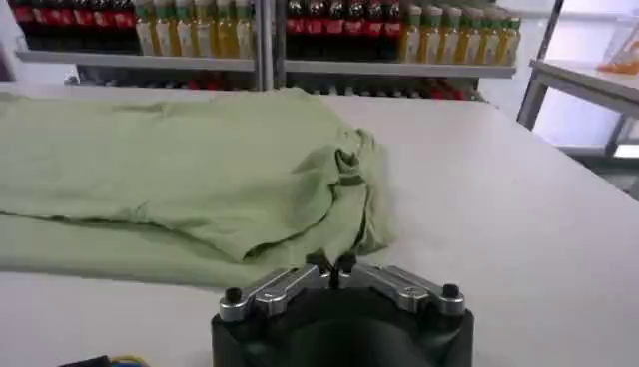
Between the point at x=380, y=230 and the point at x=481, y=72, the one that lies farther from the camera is the point at x=481, y=72.
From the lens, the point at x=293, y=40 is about 122.4 centimeters away.
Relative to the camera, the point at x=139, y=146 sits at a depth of 37.6 centimeters.
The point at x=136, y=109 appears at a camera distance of 47.4 centimeters.
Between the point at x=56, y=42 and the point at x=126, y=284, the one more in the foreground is the point at x=126, y=284.
